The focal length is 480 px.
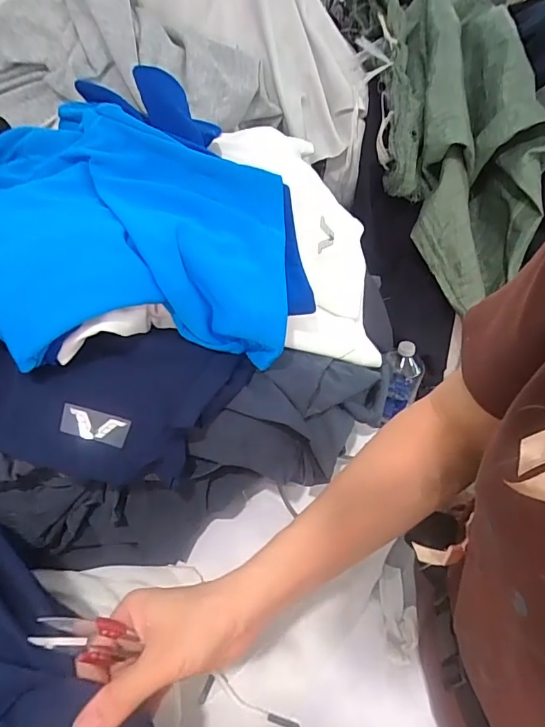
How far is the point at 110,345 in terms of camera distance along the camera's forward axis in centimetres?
42.2

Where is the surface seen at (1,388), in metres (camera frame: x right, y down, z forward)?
(-0.231, 0.020, 0.416)

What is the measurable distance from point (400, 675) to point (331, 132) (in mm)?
836

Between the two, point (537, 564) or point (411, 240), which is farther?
point (411, 240)

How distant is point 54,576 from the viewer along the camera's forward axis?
46.5 centimetres

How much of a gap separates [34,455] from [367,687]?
357 mm

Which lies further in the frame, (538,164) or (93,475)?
(538,164)

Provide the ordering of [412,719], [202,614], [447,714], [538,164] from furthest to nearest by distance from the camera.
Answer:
[538,164]
[412,719]
[447,714]
[202,614]

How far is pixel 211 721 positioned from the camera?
0.420 meters

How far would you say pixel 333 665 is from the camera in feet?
1.479

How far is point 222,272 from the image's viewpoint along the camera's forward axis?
0.451 meters

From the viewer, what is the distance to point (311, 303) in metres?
0.467

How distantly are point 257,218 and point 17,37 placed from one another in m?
0.520

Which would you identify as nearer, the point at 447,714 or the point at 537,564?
the point at 537,564

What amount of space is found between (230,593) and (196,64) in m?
0.732

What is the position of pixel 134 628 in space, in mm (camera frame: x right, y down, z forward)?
(-89, 171, 323)

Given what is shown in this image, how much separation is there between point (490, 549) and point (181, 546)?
335mm

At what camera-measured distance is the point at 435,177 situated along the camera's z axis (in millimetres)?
895

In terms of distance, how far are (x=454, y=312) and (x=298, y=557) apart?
76.8 cm

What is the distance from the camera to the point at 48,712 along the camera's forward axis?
11.59 inches

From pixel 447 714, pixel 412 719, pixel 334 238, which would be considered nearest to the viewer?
pixel 447 714

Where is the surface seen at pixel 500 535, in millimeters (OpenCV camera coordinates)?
(116, 87, 244)

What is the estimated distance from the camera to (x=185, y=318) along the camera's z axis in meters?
0.426
